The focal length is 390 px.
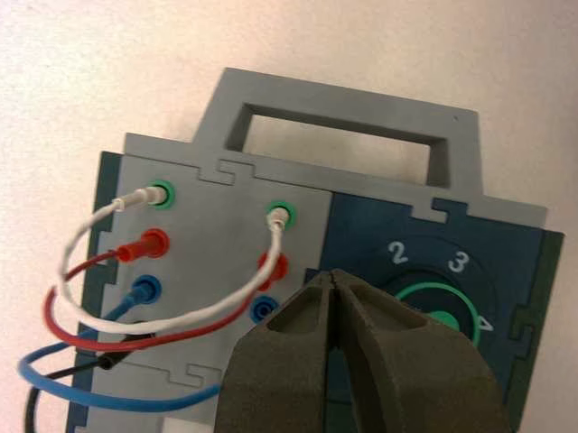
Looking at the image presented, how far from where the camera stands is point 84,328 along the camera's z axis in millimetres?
197

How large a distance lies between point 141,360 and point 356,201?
0.13 meters

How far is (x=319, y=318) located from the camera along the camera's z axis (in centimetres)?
9.5

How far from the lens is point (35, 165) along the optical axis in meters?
0.28

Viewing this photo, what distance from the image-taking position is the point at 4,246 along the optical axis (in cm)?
28.8

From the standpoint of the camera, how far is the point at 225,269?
185 millimetres

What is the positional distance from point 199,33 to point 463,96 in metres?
0.18

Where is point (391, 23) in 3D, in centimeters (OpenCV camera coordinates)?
(6.8, -12.8, 25.5)

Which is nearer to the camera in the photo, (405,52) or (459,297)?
(459,297)

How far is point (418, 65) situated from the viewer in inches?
10.06

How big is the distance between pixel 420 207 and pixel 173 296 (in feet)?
0.40

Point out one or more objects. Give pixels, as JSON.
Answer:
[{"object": "knob", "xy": [446, 317]}]

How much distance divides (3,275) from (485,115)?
0.36 meters

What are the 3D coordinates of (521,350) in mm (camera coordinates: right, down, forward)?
(109, 63, 177)

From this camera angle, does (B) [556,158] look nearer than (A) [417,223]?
No

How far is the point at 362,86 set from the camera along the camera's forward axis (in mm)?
260

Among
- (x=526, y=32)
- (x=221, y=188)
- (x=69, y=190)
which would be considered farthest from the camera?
(x=69, y=190)

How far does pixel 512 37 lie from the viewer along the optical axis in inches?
9.81
